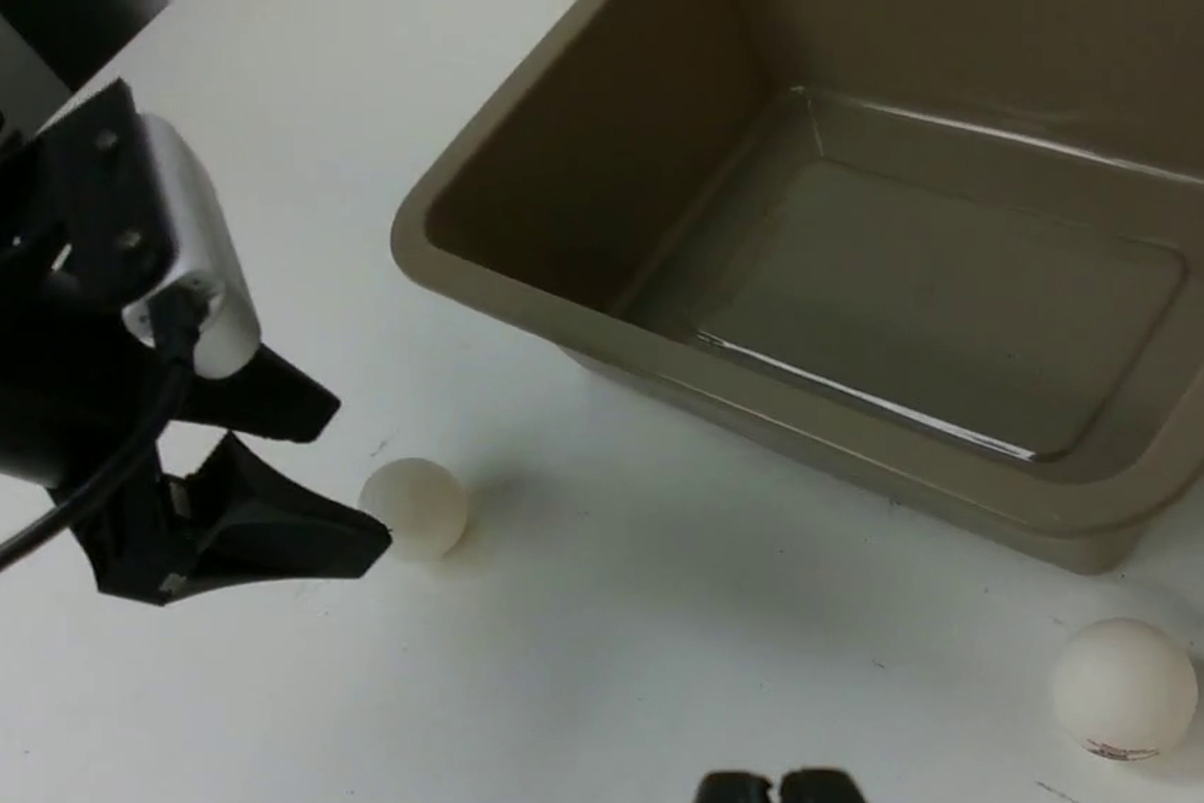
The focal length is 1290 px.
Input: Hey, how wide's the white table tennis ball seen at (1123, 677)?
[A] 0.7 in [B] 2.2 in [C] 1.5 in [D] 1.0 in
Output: C
